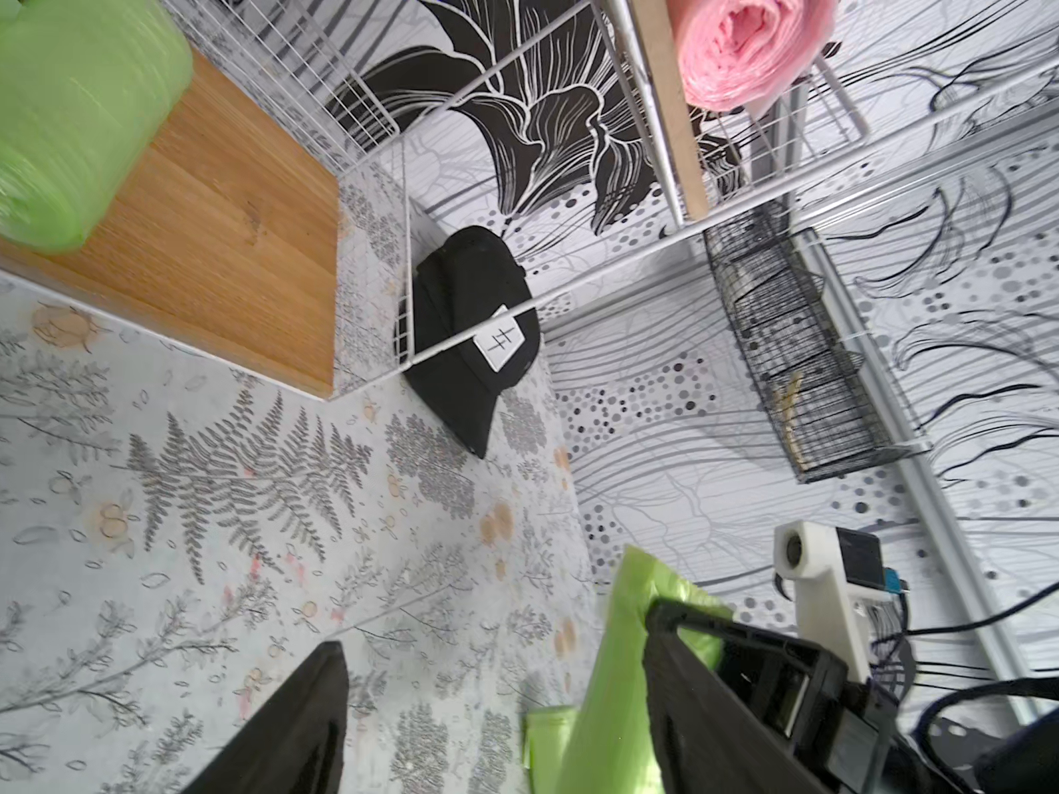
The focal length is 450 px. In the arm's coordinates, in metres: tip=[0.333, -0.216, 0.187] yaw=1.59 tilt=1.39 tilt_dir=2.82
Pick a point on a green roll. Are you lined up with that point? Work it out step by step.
Green roll: pixel (26, 131)
Where the gripper would land if lowered straight down: (55, 719)
Gap right in the picture ~ -0.116 m
Gap up in the picture ~ 0.141 m
Picture right, in the arm's axes = (cos(yaw), sin(yaw)) = (cos(1.59), sin(1.59)) = (-0.019, 1.000)
Picture up, in the arm's axes = (-sin(yaw), cos(yaw)) = (-1.000, -0.019)
Move = gap right * picture right + gap up * picture up = -0.116 * (-0.019, 1.000) + 0.141 * (-1.000, -0.019) = (-0.139, -0.119) m
Goal = tip + move = (0.333, -0.216) + (-0.139, -0.119) = (0.194, -0.335) m
Length of the move = sqrt((-0.139)**2 + (-0.119)**2) = 0.183 m
Lined up (within 0.02 m)? 0.183 >= 0.02, so no
